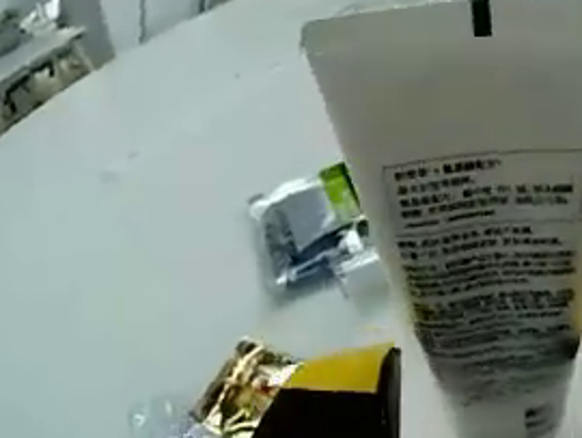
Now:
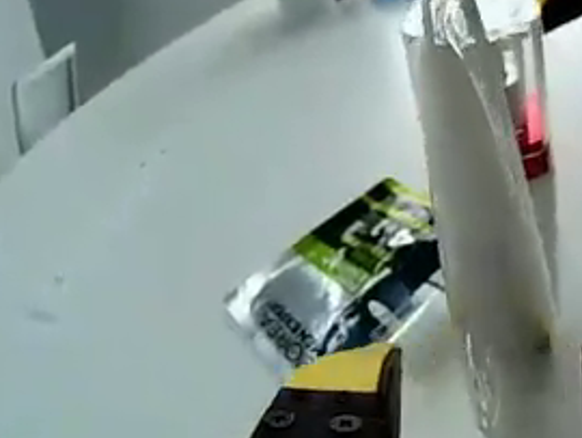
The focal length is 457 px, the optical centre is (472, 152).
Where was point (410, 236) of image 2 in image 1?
hidden
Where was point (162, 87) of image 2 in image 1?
[282, 11]
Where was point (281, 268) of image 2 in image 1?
[302, 186]
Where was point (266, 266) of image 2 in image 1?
[298, 181]
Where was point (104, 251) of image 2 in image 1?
[179, 140]
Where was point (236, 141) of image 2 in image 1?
hidden
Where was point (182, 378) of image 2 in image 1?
[193, 250]
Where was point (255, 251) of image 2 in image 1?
[292, 169]
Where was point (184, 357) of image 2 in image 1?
[202, 235]
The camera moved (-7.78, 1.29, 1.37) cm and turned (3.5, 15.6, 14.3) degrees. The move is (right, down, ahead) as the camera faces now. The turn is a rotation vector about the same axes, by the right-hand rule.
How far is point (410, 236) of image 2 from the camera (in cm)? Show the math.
Match in image 1: hidden, so can't triangulate
Depth by eye ≈ 29.0 cm
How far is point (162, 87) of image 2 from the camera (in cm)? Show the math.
Match in image 1: (282, 11)
Lens distortion: too large to triangulate
Depth by eye ≈ 72.4 cm
